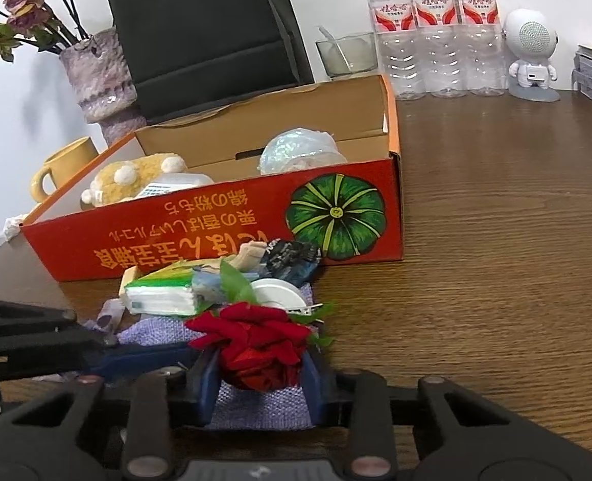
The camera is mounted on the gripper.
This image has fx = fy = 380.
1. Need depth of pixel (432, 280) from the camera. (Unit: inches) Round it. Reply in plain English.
The distance from the camera to pixel (432, 280) is 8 in.
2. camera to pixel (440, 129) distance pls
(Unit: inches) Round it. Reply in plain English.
Relative to the camera, pixel (440, 129) sits at a depth of 16 in.
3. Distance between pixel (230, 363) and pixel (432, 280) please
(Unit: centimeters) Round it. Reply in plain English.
Straight-line distance, pixel (230, 363) to pixel (432, 280): 14 cm.
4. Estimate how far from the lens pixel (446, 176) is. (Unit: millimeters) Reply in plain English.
Along the camera's viewing axis, pixel (446, 176) is 312 mm out.
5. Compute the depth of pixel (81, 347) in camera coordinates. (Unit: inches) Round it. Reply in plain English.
From the viewpoint of this photo, pixel (81, 347) is 6 in away.
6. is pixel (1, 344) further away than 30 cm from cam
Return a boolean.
false
